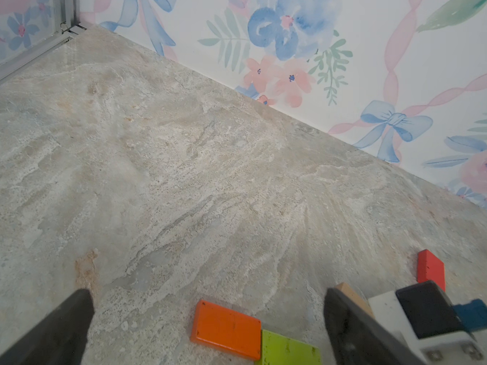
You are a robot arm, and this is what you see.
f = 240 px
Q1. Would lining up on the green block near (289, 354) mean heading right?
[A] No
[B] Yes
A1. [B]

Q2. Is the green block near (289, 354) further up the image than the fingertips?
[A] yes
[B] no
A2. [B]

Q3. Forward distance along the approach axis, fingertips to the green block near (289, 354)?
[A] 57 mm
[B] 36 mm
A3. [A]

